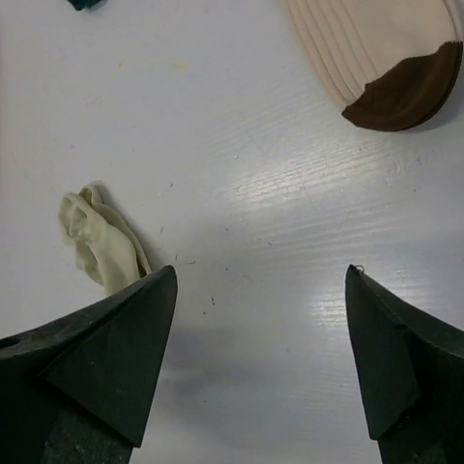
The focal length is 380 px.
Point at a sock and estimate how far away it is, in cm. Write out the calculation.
Location: (386, 57)
Edges: (313, 65), (459, 65)
Apparent size = 459 - 313 = 146 px
Physical size ≈ 8.3 cm
Depth = focal length · physical size / apparent size = 380 · 8.3 / 146 = 21.6 cm
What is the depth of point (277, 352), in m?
0.287
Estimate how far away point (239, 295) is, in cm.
29.9
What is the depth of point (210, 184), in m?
0.299
